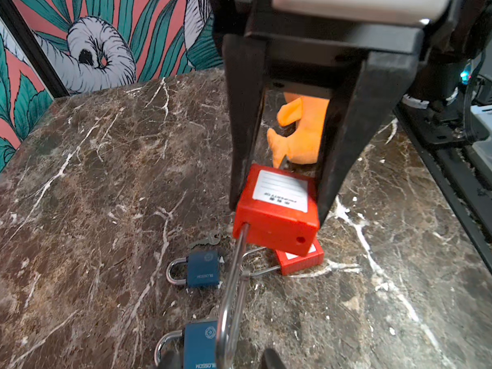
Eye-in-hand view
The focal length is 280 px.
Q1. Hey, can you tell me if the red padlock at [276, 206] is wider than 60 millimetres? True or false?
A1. False.

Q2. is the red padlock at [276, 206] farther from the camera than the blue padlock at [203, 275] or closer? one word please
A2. closer

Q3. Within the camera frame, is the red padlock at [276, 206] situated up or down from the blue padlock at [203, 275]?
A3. up

